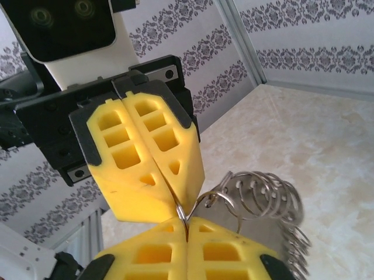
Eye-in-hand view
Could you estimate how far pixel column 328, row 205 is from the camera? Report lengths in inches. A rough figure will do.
15 in
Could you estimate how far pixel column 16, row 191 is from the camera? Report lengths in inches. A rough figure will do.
26 in
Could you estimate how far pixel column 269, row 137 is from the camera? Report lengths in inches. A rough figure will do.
23 in
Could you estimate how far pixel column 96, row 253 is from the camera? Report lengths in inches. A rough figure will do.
24 in
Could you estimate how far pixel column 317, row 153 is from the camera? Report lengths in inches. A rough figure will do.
19 in
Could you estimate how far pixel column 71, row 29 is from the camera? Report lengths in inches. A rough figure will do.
4 in
